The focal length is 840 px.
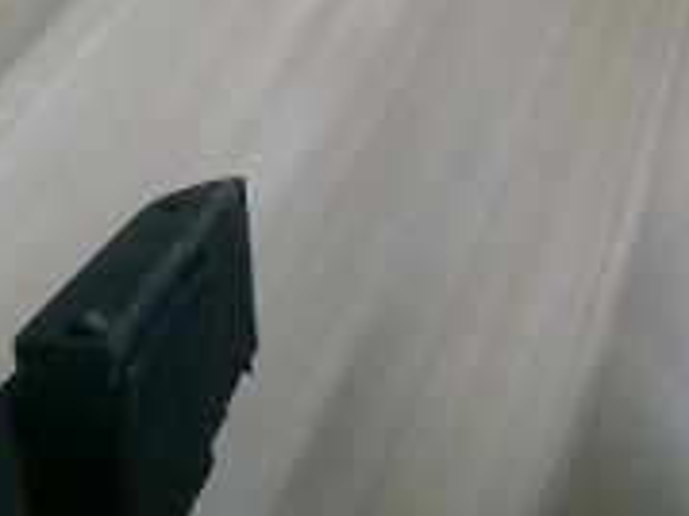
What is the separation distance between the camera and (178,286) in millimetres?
78

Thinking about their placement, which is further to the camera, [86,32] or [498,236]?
[86,32]

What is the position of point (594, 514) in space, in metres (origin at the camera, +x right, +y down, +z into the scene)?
(0.036, 0.037, 0.120)

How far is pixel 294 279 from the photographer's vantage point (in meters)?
0.138

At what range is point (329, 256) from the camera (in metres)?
0.139

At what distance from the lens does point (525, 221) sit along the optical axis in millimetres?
139

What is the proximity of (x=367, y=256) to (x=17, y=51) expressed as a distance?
0.252ft

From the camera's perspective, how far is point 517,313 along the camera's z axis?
0.437ft

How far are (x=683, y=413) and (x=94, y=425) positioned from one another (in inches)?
3.55

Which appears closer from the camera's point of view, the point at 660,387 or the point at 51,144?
the point at 660,387

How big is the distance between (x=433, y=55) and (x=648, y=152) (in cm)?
4.4

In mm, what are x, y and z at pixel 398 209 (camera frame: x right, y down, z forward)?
(9, -8, 142)

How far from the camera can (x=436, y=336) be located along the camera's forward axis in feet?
0.435

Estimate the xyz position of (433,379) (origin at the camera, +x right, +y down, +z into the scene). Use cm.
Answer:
(1.4, 1.8, 13.0)

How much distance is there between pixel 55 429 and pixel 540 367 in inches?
3.11

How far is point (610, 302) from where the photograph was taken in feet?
0.434

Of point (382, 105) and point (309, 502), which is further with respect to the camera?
point (382, 105)

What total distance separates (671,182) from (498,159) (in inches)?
1.21

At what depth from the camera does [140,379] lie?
7.1cm

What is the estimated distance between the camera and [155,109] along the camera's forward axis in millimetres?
153

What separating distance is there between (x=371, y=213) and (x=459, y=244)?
0.052 ft
